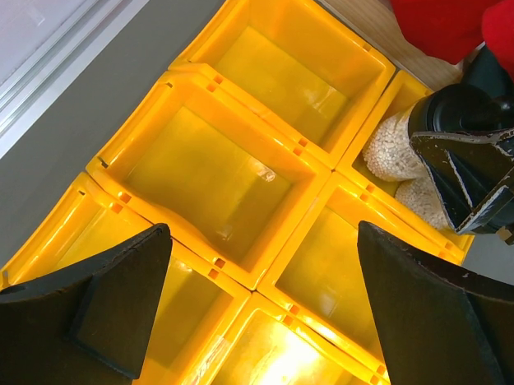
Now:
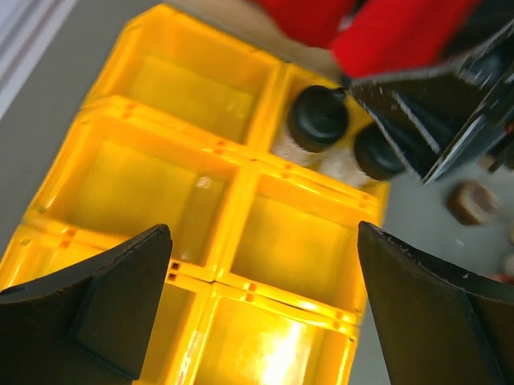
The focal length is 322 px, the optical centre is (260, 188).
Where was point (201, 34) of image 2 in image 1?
[312, 16]
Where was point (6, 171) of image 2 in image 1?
[83, 115]
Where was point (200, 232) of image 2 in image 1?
[252, 228]
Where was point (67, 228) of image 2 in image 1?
[123, 191]
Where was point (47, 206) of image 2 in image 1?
[111, 162]
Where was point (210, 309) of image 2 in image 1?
[243, 319]
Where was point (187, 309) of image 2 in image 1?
[219, 310]
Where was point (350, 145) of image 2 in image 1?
hidden
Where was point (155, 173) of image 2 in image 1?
[222, 153]
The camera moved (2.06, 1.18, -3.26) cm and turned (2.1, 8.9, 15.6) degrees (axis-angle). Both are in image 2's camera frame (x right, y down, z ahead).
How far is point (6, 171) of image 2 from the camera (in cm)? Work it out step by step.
Same point in image 1: (83, 115)
Lens distortion: small
With the camera's turn undone = (83, 115) rotated by (-2.1, -8.9, -15.6) degrees = (-1, 182)
Parallax in y = 182 - 171 = 11 px
Pixels from centre = 182 - 188 = -6 px
Depth = (focal length * move down - pixels from centre * move ahead) / parallax = (322 * 1.18 - (-6) * (-3.26)) / 11 = (379.96 - 19.56) / 11 = 360.4 / 11 = 32.8 cm
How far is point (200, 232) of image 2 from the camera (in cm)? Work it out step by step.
Same point in image 1: (252, 228)
Lens distortion: small
With the camera's turn undone = (252, 228) rotated by (-2.1, -8.9, -15.6) degrees = (215, 248)
Parallax in y = 248 - 232 = 16 px
Pixels from centre = 248 - 188 = 60 px
Depth = (focal length * move down - pixels from centre * move ahead) / parallax = (322 * 1.18 - 60 * (-3.26)) / 16 = (379.96 - (-195.6)) / 16 = 575.56 / 16 = 36.0 cm
